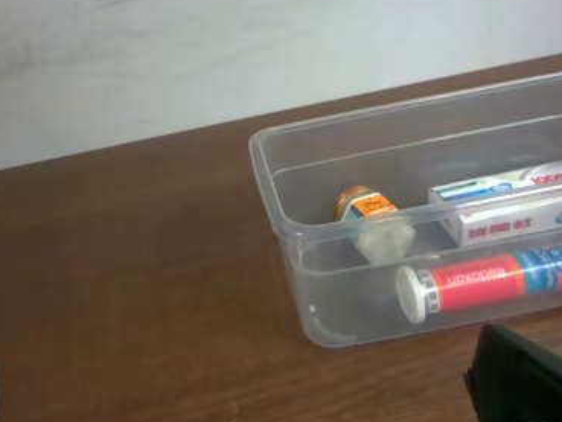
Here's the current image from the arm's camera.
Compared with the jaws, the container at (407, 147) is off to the right.
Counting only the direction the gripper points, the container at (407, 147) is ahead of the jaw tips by 27 centimeters.
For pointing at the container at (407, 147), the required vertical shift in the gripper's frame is down.
